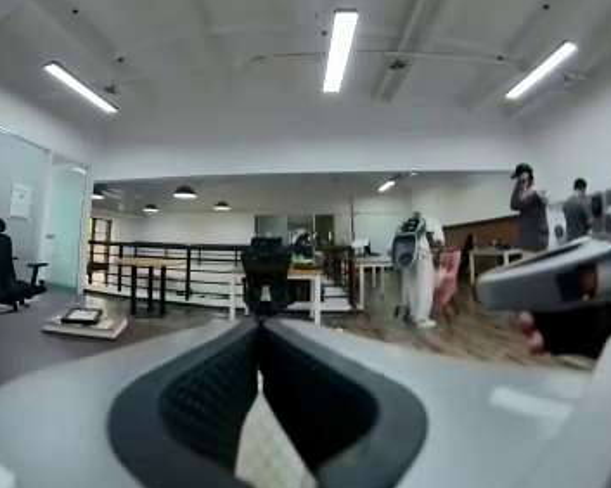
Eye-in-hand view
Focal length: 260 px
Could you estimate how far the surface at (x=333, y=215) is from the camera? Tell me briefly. Roughly 5.35 m.
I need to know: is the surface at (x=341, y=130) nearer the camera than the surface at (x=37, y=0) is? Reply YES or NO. NO
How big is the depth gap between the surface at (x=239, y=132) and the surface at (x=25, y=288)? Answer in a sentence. The surface at (x=239, y=132) sits 2.07 m further back.
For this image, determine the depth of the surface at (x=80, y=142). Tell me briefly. 3.15 m from the camera.
